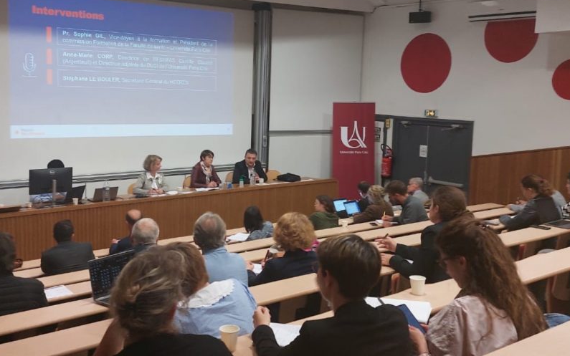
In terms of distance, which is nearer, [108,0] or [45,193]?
[45,193]

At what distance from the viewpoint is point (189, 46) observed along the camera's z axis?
8.79m

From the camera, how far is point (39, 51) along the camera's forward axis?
24.4ft

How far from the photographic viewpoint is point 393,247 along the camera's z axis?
12.2ft

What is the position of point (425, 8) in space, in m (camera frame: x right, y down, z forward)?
(2.33, -2.82, 9.98)

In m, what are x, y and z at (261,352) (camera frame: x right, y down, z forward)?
(-0.08, 0.59, 2.01)

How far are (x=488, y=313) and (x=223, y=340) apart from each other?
0.97 metres

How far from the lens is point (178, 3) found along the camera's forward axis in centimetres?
861

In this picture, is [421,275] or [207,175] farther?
[207,175]

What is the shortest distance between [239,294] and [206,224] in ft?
2.80

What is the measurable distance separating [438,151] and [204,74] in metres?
4.03

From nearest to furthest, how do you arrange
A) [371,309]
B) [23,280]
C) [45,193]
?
[371,309], [23,280], [45,193]

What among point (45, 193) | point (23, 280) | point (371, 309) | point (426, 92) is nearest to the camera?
point (371, 309)

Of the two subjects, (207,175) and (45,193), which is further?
(207,175)

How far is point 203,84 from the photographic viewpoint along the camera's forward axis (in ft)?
29.7

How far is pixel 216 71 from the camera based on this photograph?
9.16 meters

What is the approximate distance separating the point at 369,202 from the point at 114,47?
414 cm

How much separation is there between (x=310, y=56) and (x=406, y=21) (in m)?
1.75

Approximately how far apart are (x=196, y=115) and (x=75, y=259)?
513cm

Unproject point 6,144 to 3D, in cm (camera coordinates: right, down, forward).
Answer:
(-349, -42, 726)

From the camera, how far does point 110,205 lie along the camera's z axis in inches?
253

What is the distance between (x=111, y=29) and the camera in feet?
26.2

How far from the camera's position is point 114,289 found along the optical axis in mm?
1653
